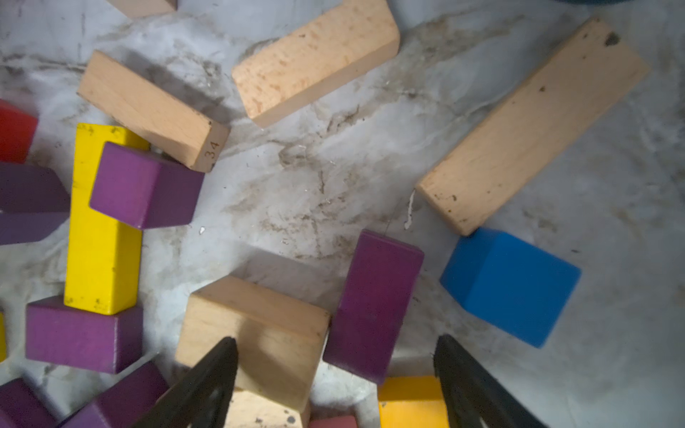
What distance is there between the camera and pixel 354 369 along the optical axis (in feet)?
0.350

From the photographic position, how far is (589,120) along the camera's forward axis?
0.300 feet

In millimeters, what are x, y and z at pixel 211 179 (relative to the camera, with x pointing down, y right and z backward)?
(-16, -68, -129)

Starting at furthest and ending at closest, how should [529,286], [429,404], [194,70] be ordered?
1. [194,70]
2. [429,404]
3. [529,286]

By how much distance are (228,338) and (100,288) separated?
3.42 inches

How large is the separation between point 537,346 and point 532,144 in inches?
2.74

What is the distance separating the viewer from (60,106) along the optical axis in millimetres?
141

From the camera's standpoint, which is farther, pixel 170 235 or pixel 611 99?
pixel 170 235

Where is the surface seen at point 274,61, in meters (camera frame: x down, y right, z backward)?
(-0.063, -0.028, -0.108)

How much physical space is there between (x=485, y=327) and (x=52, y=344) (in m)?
0.224

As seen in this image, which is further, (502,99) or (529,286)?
(502,99)

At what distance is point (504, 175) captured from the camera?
9.6 cm

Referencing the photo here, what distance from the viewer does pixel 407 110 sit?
0.376 ft

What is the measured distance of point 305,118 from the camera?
121mm

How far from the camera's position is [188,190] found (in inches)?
4.78

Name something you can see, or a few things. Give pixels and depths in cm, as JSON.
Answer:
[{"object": "wooden block", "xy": [256, 333], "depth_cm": 9.7}, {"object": "purple bar", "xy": [374, 304], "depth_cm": 10.5}, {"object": "blue cube", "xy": [511, 285], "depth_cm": 8.3}]

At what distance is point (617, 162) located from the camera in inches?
4.05

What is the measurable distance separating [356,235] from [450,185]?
47mm
